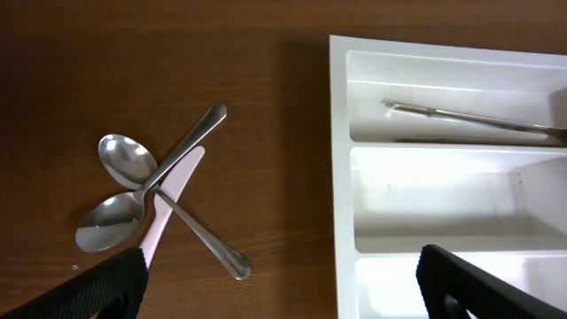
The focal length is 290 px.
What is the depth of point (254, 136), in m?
0.315
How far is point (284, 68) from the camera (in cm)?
33.7
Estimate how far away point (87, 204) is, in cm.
28.0
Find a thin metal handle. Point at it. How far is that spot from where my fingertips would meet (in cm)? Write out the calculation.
Where the fingertips would meet: at (281, 262), depth ≈ 9.5 cm
Thin metal handle: at (215, 114), depth ≈ 31.5 cm
Forward = object depth - fingertip depth = 31.5 - 9.5 = 22.0 cm
Right of the fingertips ≈ -7.4 cm
Down from the fingertips ≈ -8.4 cm
Distance = √(forward² + right² + down²) = √(22.0² + (-7.4)² + (-8.4)²) = 24.7 cm
